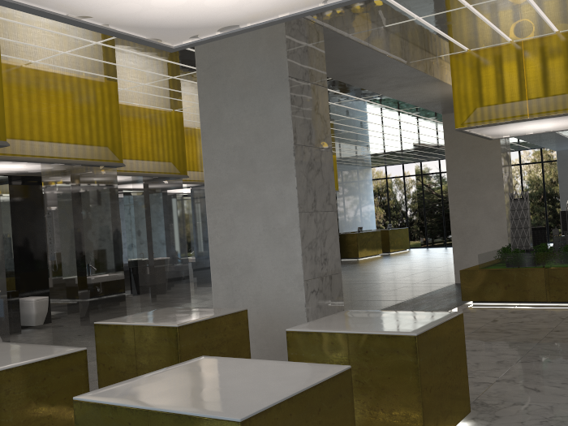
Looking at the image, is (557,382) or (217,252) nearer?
(557,382)

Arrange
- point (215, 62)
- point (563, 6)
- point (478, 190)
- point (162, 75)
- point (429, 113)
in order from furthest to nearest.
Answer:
1. point (429, 113)
2. point (478, 190)
3. point (162, 75)
4. point (563, 6)
5. point (215, 62)

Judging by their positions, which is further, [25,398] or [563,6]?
[563,6]

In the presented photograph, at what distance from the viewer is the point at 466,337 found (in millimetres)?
12952

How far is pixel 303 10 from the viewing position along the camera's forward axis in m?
6.57

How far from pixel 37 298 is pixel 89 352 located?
14.2ft

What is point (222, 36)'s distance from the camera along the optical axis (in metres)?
7.03

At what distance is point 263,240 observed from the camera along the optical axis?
10627mm

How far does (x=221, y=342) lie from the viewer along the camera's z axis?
8.39 meters

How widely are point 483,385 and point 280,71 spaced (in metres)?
5.07

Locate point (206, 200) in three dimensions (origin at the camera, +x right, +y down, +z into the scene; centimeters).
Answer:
(-125, -21, 1108)

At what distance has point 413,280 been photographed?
2509 centimetres

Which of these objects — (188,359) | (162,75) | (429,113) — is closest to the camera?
(188,359)

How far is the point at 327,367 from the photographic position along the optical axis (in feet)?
16.7

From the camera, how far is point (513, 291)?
17.1m

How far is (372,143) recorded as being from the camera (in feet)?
116

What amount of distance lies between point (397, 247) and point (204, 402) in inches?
1673

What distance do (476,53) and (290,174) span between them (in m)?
8.45

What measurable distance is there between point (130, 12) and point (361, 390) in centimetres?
403

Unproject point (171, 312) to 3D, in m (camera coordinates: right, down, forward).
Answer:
(-1.46, 1.29, 8.85)

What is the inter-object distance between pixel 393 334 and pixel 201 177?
741 inches

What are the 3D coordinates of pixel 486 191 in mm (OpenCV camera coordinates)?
(6050, -635, 22812)

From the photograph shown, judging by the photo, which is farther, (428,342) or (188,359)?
(188,359)
